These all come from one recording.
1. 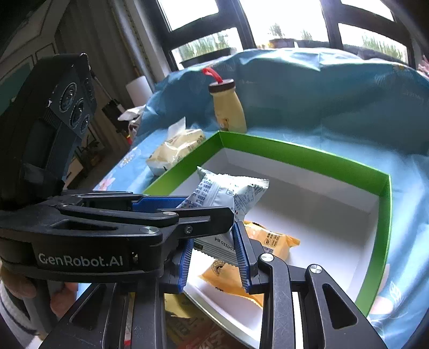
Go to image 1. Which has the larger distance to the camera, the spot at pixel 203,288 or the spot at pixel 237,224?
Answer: Seen from the camera, of the spot at pixel 203,288 and the spot at pixel 237,224 the further one is the spot at pixel 203,288.
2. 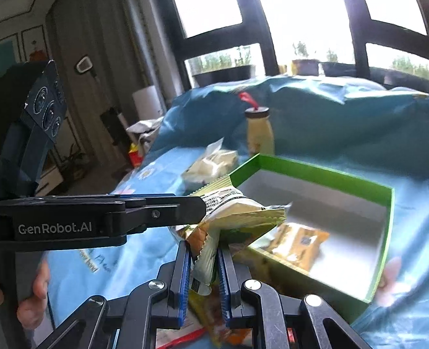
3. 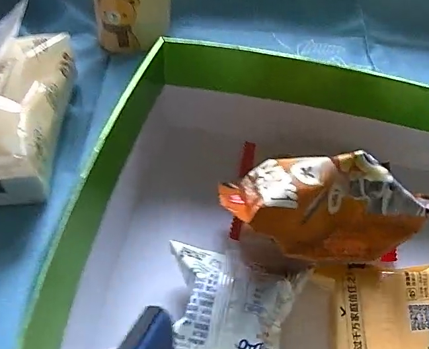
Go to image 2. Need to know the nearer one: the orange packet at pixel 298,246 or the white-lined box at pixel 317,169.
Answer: Depth-wise, of the orange packet at pixel 298,246 and the white-lined box at pixel 317,169, the nearer is the orange packet.
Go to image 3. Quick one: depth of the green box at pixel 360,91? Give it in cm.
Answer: From the look of it, the green box at pixel 360,91 is 22.6 centimetres from the camera.
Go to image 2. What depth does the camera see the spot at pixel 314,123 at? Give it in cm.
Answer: The spot at pixel 314,123 sits 49.4 centimetres from the camera.
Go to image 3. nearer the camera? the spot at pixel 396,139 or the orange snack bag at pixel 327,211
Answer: Comparing the spot at pixel 396,139 with the orange snack bag at pixel 327,211, the nearer to the camera is the orange snack bag at pixel 327,211.
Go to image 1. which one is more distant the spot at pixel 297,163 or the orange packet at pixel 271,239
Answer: Given the spot at pixel 297,163 and the orange packet at pixel 271,239, the farther one from the lens is the spot at pixel 297,163.
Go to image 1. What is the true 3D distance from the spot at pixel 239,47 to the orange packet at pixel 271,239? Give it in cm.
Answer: Taking depth into account, the spot at pixel 239,47 and the orange packet at pixel 271,239 are 124.3 centimetres apart.
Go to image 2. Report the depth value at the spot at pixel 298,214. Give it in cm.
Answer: The depth of the spot at pixel 298,214 is 32.2 centimetres.
